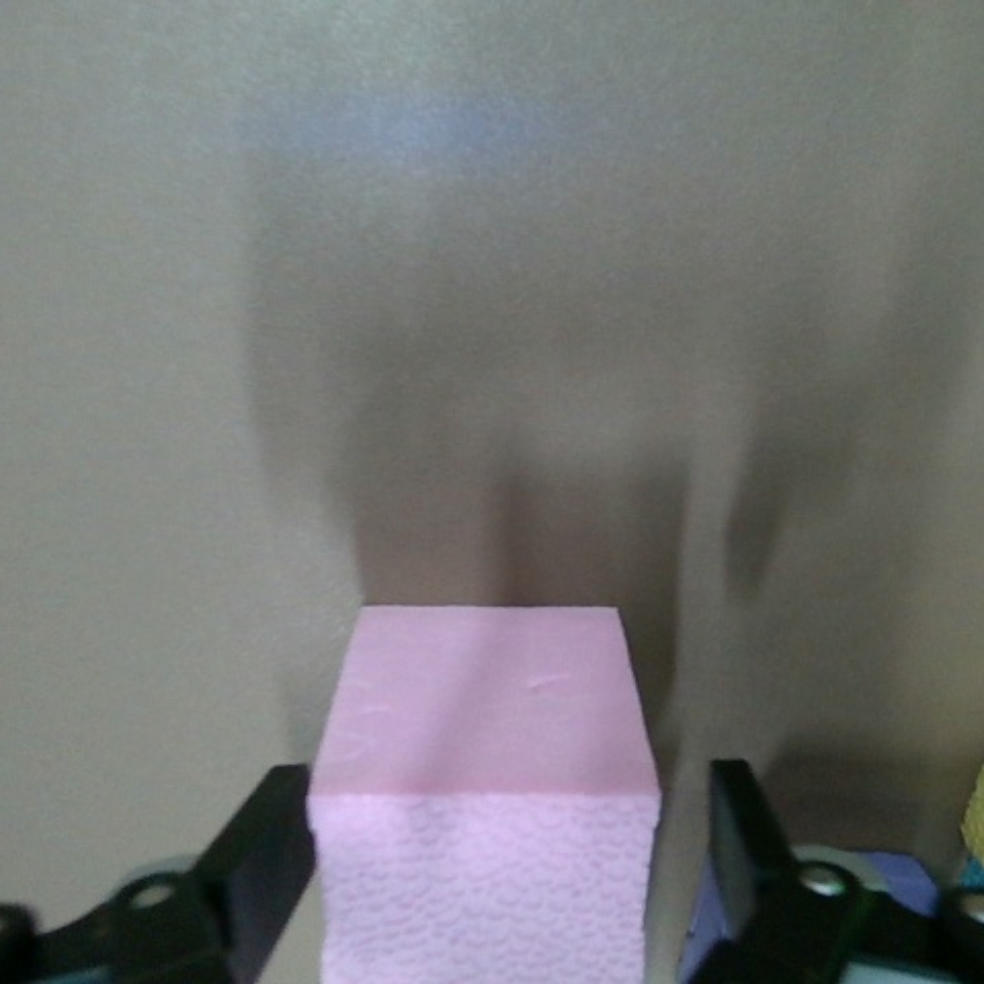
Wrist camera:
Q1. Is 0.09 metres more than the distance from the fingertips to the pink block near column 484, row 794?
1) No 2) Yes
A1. 2)

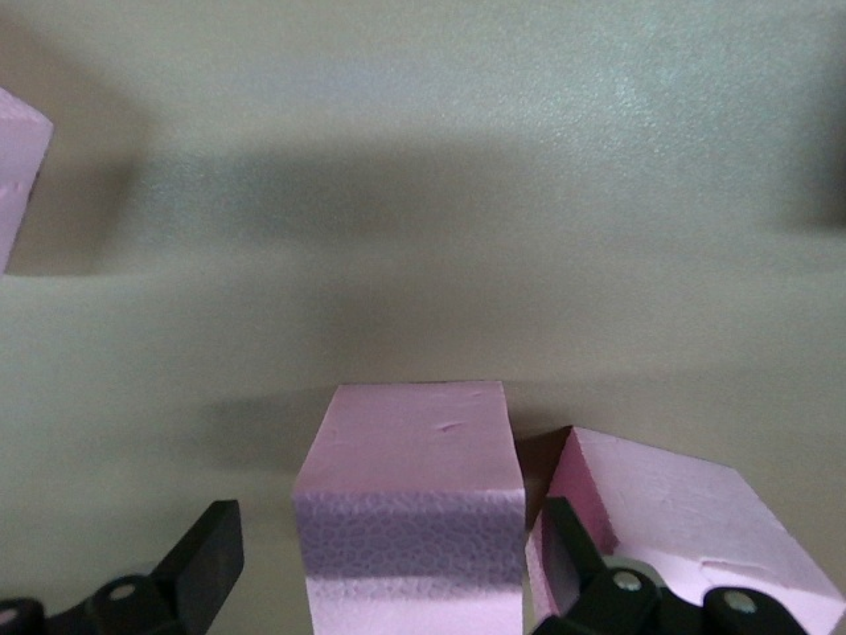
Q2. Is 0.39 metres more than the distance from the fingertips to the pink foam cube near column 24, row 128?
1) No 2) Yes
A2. 2)

